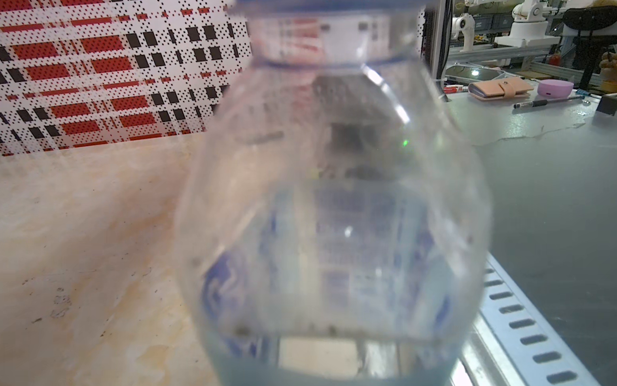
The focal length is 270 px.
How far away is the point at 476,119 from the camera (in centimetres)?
47.2

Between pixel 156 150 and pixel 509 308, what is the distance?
0.57 metres

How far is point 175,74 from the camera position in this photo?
0.58 metres

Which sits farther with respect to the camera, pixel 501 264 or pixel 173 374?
pixel 501 264

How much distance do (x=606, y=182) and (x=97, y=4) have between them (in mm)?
801

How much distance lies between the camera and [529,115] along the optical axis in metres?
0.46

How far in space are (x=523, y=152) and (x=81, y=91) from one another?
2.628ft

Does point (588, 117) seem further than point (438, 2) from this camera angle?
No

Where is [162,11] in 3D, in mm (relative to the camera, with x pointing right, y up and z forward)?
(-261, 308, 522)

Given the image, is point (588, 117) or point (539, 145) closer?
point (539, 145)

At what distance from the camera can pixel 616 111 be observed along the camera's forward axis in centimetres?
42.4

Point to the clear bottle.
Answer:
(334, 211)

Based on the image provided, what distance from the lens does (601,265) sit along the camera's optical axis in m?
0.19

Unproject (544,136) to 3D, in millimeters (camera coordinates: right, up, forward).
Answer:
(371, 83, 384)

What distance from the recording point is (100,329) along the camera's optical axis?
220 millimetres

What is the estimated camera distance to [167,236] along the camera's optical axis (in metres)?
0.31

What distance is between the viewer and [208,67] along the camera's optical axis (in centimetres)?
57.1

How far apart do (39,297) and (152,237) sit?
93mm
